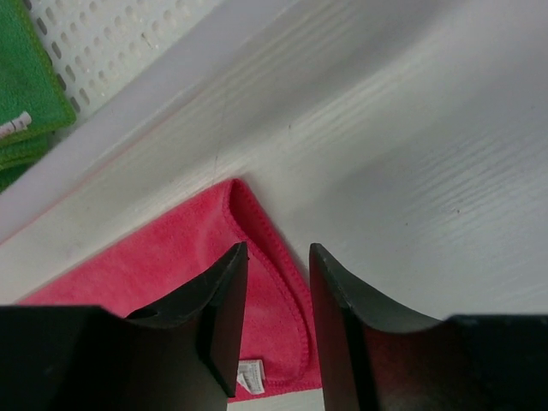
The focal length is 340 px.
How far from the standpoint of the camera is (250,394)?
0.247 metres

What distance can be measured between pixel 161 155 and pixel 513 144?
192 mm

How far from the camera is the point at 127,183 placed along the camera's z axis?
0.739ft

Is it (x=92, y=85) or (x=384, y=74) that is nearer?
(x=384, y=74)

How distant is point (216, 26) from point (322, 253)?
85mm

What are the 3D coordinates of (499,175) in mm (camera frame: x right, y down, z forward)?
(106, -17, 161)

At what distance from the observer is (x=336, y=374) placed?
8.4 cm

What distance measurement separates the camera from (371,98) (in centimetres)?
16.8

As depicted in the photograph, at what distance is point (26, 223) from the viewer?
0.115 m

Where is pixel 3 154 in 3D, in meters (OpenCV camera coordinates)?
(-0.153, -0.031, 0.184)

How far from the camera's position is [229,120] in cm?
19.2

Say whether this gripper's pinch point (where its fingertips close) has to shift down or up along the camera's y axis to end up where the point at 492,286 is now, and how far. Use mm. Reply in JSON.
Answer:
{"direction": "down", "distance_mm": 22}

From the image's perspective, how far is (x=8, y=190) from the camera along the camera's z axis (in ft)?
0.367

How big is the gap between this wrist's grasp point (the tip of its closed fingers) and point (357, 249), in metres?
0.062

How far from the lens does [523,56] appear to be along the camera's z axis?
145mm

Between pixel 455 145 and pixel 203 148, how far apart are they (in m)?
0.137

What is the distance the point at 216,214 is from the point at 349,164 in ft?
0.272

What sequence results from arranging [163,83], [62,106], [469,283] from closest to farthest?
[163,83] → [469,283] → [62,106]

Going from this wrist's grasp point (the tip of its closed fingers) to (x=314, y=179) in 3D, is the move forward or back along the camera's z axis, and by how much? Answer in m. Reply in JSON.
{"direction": "forward", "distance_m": 0.038}

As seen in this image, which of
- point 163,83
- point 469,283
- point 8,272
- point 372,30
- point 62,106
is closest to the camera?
point 163,83

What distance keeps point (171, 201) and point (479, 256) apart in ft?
0.600

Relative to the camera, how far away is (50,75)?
0.663 feet

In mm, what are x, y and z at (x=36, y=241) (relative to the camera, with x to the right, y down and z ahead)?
(-196, 25, 267)

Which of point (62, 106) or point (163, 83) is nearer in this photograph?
point (163, 83)

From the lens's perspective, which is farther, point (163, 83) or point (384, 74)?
point (384, 74)

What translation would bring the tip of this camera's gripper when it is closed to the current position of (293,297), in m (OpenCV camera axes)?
(0.009, 0.036, 0.061)

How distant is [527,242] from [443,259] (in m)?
0.040
